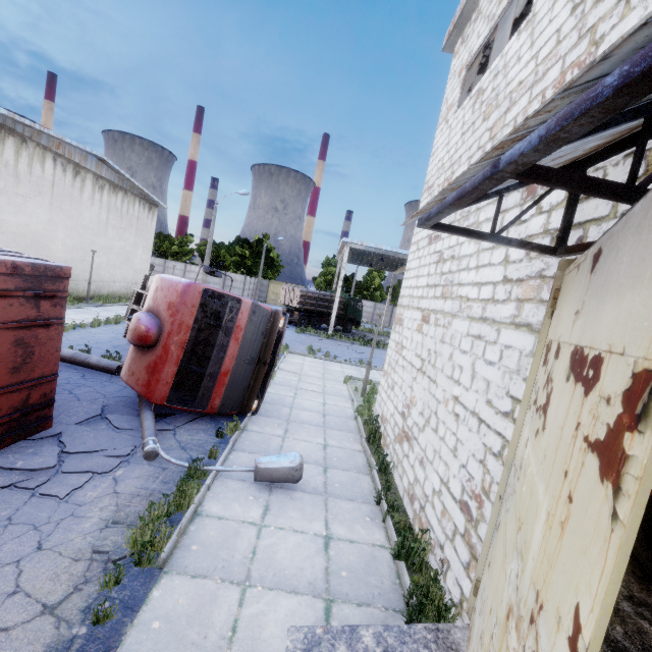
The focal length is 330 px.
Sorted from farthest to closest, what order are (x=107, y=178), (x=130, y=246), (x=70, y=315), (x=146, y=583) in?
(x=130, y=246)
(x=107, y=178)
(x=70, y=315)
(x=146, y=583)

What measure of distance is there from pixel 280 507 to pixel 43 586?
9.72 ft

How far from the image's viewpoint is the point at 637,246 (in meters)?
1.31

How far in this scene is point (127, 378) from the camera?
7617 millimetres

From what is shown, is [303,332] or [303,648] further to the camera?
[303,332]

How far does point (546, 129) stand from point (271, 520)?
5.60 meters

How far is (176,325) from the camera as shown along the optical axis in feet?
23.3

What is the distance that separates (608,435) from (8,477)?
22.8 ft

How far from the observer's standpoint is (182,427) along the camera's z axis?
24.1 feet

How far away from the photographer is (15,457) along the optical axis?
5.18 meters

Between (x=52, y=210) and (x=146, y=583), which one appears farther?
(x=52, y=210)

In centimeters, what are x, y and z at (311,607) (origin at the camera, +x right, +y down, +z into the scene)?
(-17, 327, 378)

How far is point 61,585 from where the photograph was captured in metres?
3.47

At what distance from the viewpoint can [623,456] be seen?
3.15 feet

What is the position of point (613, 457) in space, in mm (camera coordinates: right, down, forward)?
(906, 415, 1026)

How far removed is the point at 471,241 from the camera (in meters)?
5.50

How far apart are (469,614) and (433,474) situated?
1.78 m

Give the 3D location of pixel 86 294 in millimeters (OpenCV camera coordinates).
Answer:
(-15639, -2025, 21250)

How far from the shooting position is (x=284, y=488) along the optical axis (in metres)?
5.89

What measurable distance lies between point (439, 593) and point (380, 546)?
1.09 metres

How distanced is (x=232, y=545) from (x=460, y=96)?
1011 centimetres

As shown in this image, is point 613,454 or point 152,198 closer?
point 613,454

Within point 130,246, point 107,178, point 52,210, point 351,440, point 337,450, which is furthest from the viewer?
point 130,246
